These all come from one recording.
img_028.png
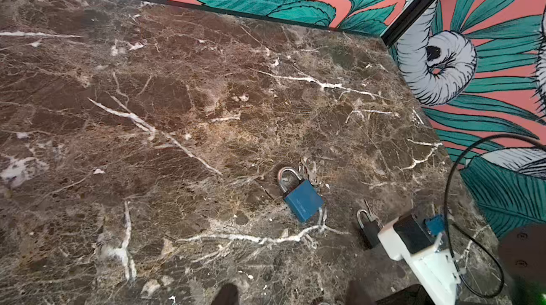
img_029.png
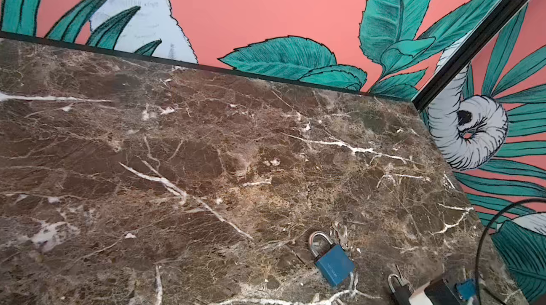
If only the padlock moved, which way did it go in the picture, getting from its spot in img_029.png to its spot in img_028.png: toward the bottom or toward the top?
toward the top
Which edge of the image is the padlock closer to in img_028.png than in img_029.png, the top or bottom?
top
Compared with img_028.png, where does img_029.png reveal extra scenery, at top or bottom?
top
